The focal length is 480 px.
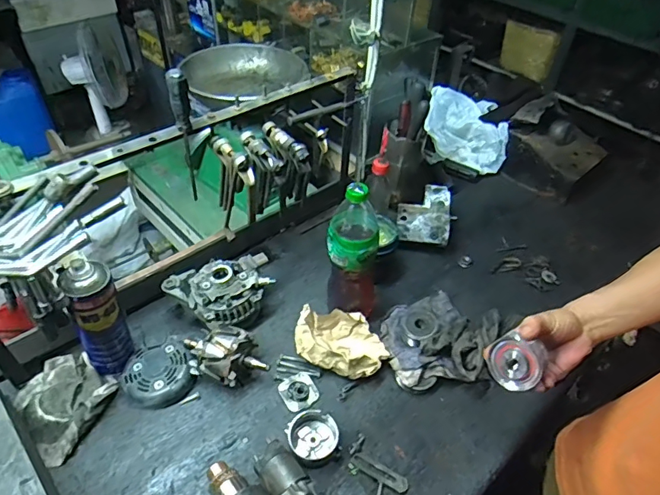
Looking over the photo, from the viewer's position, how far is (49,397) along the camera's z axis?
2.331 feet

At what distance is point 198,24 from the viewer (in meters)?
1.433

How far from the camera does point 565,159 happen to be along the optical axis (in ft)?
3.538

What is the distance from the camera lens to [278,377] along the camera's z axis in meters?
0.752

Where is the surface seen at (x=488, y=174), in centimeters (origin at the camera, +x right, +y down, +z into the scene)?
(39.7, -18.2, 116.6)

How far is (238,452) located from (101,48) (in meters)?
2.295

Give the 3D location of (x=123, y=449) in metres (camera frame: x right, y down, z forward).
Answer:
(-0.286, 0.281, 0.677)

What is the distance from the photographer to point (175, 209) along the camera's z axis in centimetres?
113.3

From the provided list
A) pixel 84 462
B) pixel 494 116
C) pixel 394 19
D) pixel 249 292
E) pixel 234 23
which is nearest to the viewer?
pixel 84 462

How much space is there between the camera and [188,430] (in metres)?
0.698

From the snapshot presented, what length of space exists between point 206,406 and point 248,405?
63 millimetres

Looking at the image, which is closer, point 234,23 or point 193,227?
point 193,227

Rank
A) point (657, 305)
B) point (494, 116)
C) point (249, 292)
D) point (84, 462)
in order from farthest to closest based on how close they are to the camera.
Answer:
1. point (494, 116)
2. point (249, 292)
3. point (84, 462)
4. point (657, 305)

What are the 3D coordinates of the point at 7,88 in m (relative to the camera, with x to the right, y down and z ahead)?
(-1.505, -0.745, 2.308)

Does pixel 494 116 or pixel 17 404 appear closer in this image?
pixel 17 404

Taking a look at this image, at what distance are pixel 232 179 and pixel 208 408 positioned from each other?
1.130 feet

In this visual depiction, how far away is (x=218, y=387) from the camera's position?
0.744m

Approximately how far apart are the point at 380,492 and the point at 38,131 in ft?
7.917

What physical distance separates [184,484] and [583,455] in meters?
0.554

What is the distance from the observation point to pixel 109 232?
5.538 feet

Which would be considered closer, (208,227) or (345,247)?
(345,247)

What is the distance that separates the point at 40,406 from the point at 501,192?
1017 mm

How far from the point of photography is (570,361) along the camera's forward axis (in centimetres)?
58.5
